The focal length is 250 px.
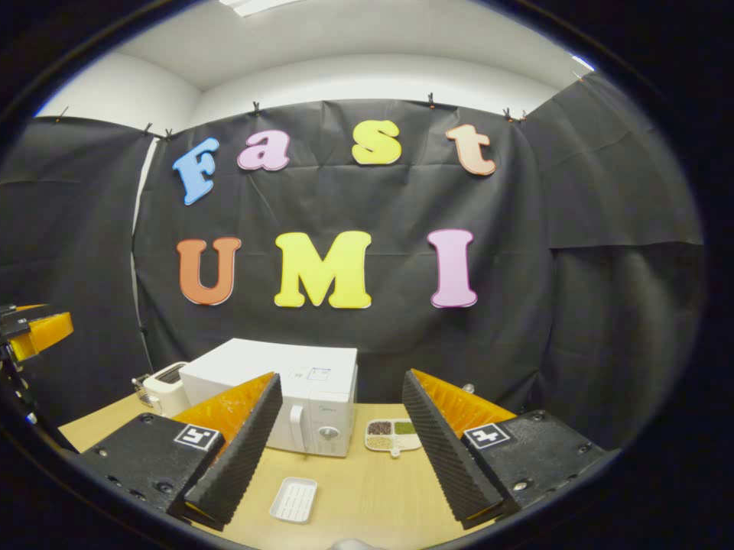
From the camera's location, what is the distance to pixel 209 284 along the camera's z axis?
2.821 feet

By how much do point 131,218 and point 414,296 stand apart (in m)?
1.391

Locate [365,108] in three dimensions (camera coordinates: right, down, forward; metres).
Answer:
(0.029, -0.863, 0.886)

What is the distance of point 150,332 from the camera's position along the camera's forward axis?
2.757ft

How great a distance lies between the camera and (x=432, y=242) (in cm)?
85.7

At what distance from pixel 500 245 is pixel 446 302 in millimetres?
324

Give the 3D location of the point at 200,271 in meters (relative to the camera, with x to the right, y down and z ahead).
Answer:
(-0.691, -0.020, 0.860)

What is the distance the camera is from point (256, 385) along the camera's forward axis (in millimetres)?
121

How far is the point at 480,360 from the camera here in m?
0.825

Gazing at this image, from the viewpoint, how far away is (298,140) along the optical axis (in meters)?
0.890

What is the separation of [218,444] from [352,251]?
849 millimetres

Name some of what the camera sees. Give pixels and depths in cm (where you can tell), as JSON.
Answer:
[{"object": "white microwave", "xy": [300, 389], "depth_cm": 43.4}, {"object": "small white ridged tray", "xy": [294, 499]}, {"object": "toaster", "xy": [167, 389], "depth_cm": 41.0}, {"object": "wooden table", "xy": [362, 489]}]

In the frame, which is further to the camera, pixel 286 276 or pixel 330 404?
pixel 286 276

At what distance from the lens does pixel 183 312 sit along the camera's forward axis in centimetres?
84.9

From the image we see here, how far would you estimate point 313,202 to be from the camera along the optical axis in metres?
0.894

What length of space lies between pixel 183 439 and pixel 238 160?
1156 mm

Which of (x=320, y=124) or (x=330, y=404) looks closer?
(x=330, y=404)

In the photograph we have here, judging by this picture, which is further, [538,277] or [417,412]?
[538,277]
